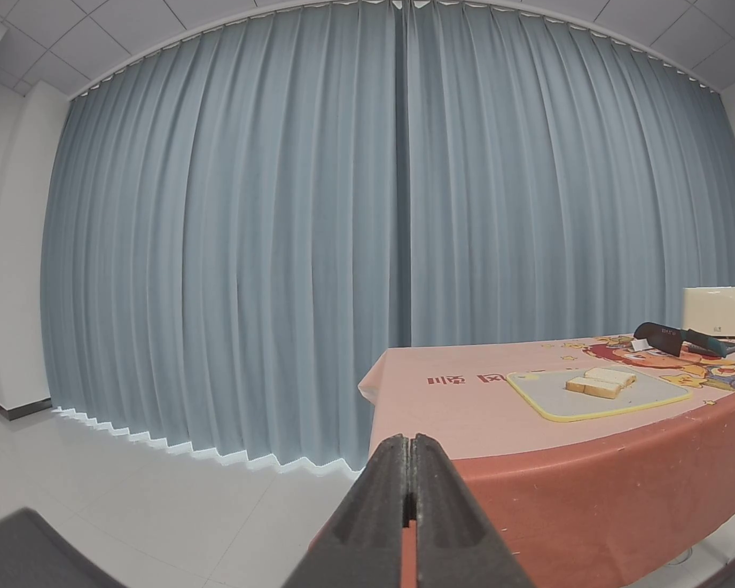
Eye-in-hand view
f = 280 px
Input: Report the depth value at the point at (258, 163). In meters, please.
Output: 1.40m.
Input: I need to know which of the point at (414, 175) and the point at (578, 381) is farther from the camera.
Output: The point at (414, 175).
Input: Find the distance between the point at (428, 429) and the camera. In meters, please.
Output: 0.29m.
Input: At what distance from the camera does the point at (289, 273) appear in meters?
Output: 1.39m.
Input: The point at (514, 285): how much farther than the point at (563, 448) in meters?
Output: 1.03m.
